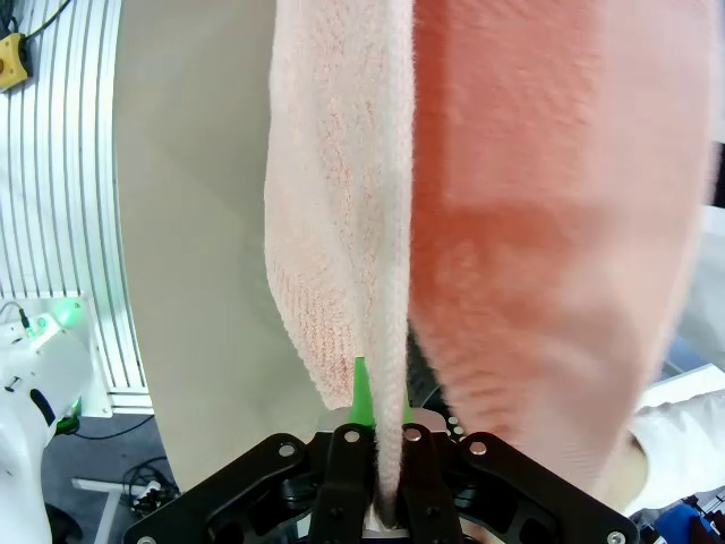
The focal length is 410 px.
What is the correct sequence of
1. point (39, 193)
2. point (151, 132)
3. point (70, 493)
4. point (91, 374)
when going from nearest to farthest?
point (151, 132), point (39, 193), point (91, 374), point (70, 493)

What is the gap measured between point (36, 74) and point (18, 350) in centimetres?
43.9

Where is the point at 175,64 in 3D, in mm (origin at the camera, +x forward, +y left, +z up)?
(383, 213, 242)

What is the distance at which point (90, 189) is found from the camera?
1.721 feet

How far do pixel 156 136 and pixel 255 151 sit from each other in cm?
11.8

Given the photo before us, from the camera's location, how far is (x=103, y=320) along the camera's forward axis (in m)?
0.589

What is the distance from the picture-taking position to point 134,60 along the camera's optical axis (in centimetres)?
36.9

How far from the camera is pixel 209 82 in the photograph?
1.312ft

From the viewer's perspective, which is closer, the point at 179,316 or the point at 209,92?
the point at 209,92

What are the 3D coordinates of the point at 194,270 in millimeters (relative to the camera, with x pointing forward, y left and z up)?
(465, 205, 10)

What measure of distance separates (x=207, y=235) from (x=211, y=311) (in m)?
0.097

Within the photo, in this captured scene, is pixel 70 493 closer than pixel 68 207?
No

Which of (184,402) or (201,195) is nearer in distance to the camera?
(201,195)

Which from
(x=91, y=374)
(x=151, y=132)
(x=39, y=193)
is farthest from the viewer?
(x=91, y=374)

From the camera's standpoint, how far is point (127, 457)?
60.80 inches

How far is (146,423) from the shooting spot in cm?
150.9

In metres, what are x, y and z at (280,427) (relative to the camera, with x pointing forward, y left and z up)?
(0.565, 0.123, -0.218)

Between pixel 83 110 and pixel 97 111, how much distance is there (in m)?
0.027

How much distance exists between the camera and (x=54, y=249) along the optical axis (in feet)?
1.754

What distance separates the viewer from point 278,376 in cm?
53.6

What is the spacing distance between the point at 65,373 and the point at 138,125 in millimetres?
409

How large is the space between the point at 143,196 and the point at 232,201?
4.31 inches

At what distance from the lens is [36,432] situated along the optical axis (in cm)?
39.6
